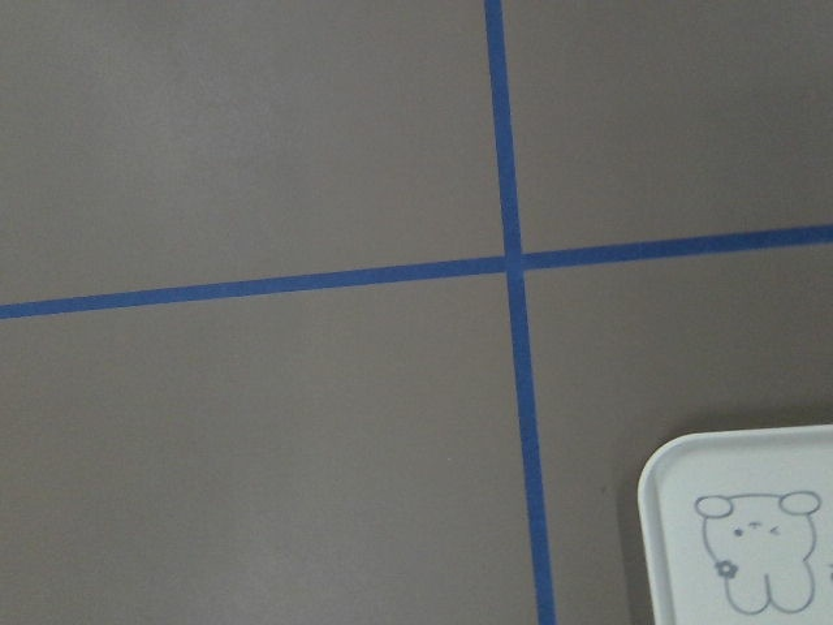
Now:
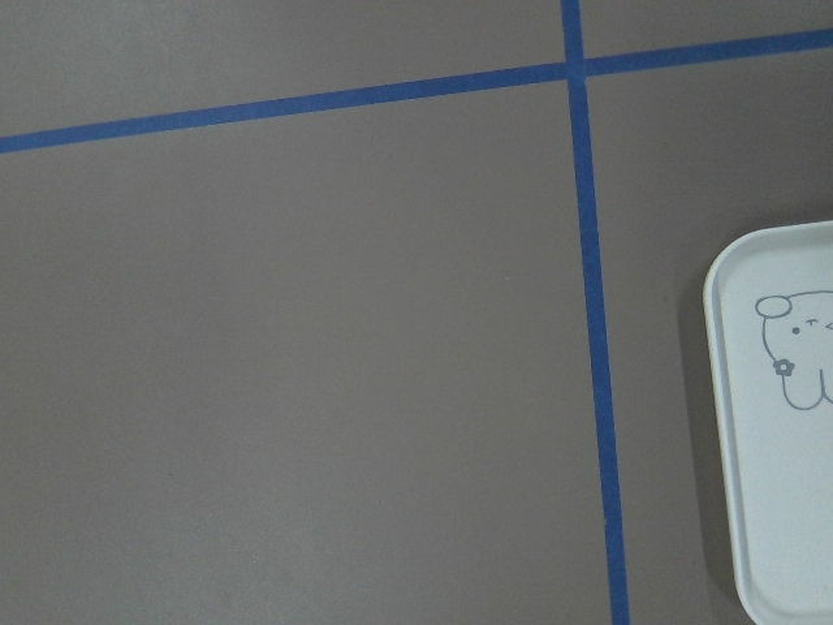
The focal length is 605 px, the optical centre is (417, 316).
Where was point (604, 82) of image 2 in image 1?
[540, 277]
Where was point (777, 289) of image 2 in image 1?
[717, 490]
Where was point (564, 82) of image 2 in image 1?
[503, 275]
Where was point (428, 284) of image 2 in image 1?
[378, 462]
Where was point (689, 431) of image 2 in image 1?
out of view
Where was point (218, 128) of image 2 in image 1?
[196, 309]
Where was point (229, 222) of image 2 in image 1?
[204, 394]
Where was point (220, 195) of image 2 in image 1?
[197, 370]
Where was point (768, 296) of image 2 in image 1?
[708, 495]
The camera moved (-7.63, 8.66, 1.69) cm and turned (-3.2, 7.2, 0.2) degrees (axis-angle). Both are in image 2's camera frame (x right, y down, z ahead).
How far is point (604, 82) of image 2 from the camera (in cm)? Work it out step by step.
In image 1: (540, 277)
Lens distortion: small
Without the rotation = (540, 277) rotated by (3.2, -7.2, -0.2) degrees = (463, 244)
Shift in y = 244 - 82 = 162 px
Pixels from centre = 244 - 316 = -72 px
Depth = (focal length · move down - pixels from centre · move ahead) / shift = (605 · 8.66 - (-72) · 1.69) / 162 = (5239.3 - (-121.68)) / 162 = 5360.98 / 162 = 33.1 cm
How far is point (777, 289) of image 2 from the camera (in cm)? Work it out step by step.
In image 1: (717, 490)
Lens distortion: small
Without the rotation = (717, 490) rotated by (3.2, -7.2, -0.2) degrees = (625, 445)
Shift in y = 445 - 289 = 156 px
Pixels from centre = 445 - 316 = 129 px
Depth = (focal length · move down - pixels from centre · move ahead) / shift = (605 · 8.66 - 129 · 1.69) / 156 = (5239.3 - 218.01) / 156 = 5021.29 / 156 = 32.2 cm
